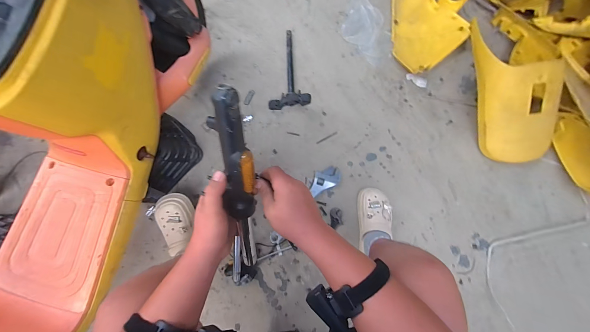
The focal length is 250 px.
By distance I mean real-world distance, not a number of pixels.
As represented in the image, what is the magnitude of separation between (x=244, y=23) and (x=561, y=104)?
130.5cm

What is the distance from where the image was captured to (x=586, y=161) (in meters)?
0.881

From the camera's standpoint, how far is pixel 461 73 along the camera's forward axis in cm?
103.5

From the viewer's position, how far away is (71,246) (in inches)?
24.27

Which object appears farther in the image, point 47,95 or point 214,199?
point 47,95

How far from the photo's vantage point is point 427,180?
0.941 metres

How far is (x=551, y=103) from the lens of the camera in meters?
0.862

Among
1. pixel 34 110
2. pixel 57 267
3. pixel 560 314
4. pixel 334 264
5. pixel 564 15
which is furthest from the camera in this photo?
pixel 564 15

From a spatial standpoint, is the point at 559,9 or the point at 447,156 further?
the point at 559,9

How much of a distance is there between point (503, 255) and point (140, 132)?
1218mm

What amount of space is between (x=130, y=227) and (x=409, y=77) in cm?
112.3

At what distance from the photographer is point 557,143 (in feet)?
3.085

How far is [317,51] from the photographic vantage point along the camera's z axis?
1080mm

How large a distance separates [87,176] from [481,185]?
1.266 m

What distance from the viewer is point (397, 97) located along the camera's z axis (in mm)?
1024

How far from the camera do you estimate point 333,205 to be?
0.919 m

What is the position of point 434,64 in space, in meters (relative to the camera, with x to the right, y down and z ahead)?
(0.587, -0.426, 1.052)

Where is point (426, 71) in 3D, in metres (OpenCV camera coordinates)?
(0.553, -0.398, 1.048)

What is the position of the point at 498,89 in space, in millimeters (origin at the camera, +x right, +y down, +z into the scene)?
(714, -267, 876)

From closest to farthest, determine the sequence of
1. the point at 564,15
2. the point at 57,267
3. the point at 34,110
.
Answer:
the point at 34,110 < the point at 57,267 < the point at 564,15

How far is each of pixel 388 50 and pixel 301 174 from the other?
0.656m

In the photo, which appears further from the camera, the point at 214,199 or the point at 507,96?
the point at 507,96

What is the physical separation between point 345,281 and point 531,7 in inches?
58.02
